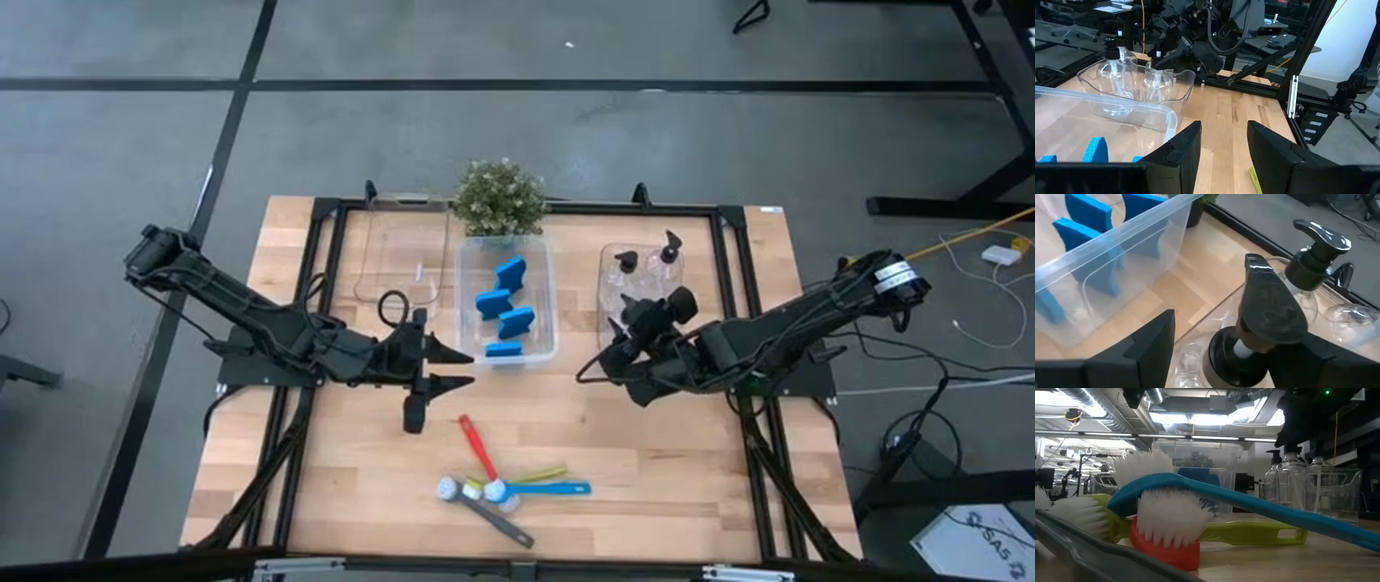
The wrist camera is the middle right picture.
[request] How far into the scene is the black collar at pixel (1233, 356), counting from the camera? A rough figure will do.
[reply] I'd say 0.09 m.
